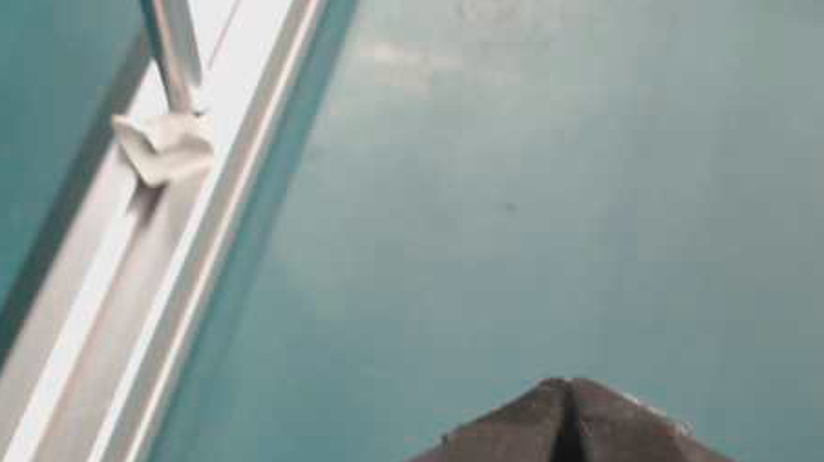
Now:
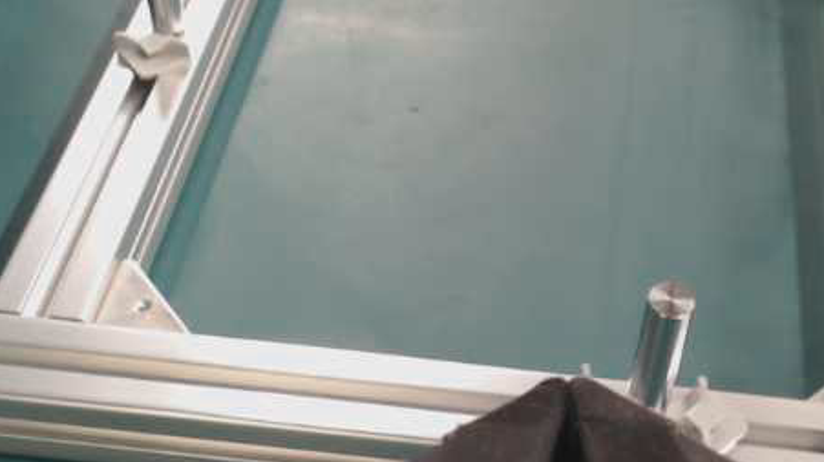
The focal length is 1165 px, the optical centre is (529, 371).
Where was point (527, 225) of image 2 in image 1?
[651, 402]
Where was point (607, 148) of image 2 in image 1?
[766, 279]
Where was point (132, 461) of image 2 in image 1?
out of view
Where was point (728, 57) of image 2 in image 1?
out of view
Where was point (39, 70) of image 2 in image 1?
[31, 125]
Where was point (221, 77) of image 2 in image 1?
[261, 153]
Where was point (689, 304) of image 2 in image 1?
out of view
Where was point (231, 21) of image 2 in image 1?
[276, 73]
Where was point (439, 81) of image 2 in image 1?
[546, 161]
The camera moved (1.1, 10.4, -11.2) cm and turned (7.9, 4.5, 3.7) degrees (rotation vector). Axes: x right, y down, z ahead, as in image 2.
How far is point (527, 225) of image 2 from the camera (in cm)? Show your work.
Match in image 1: (651, 402)
Lens distortion: small
With the camera's turn undone = (651, 402) rotated by (-7.9, -4.5, -3.7) degrees = (567, 559)
Disparity in y = 559 - 225 = 334 px
Pixels from centre = 559 - 371 = 188 px
Depth = (focal length * move down - pixels from centre * move ahead) / disparity = (1165 * 10.4 - 188 * (-11.2)) / 334 = (12116 - (-2105.6)) / 334 = 14221.6 / 334 = 42.6 cm
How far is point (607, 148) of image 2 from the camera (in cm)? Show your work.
Match in image 1: (766, 279)
Lens distortion: small
With the camera's turn undone = (766, 279) rotated by (-7.9, -4.5, -3.7) degrees = (670, 428)
Disparity in y = 428 - 148 = 280 px
Pixels from centre = 428 - 371 = 57 px
Depth = (focal length * move down - pixels from centre * move ahead) / disparity = (1165 * 10.4 - 57 * (-11.2)) / 280 = (12116 - (-638.4)) / 280 = 12754.4 / 280 = 45.6 cm
